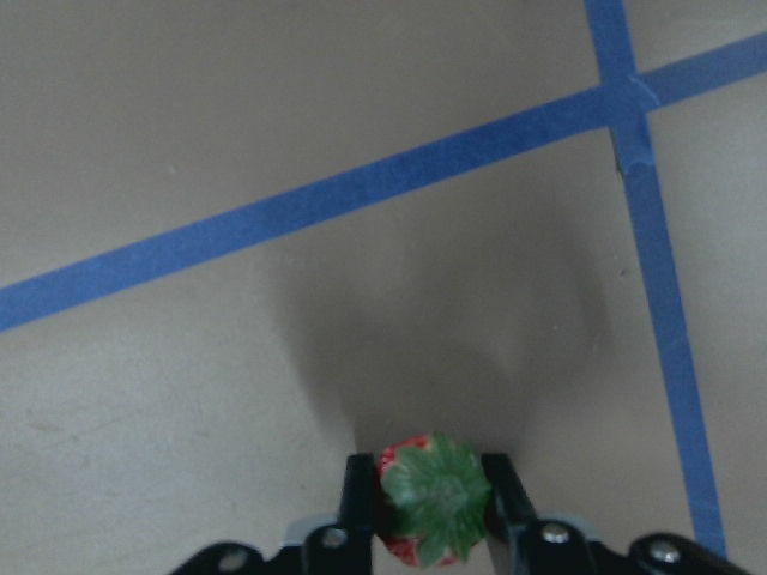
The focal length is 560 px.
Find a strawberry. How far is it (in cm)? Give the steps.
Position in the image: (435, 488)
Edges: (384, 499), (488, 501)
Span in the image = √((488 − 384)² + (501 − 499)²) = 104 px
True span ≈ 2.5 cm
Depth = focal length × true span ÷ span in the image = 560 × 2.5 ÷ 104 = 13.5 cm
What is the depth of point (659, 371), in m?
0.17
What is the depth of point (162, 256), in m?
0.14
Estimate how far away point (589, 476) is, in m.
0.17
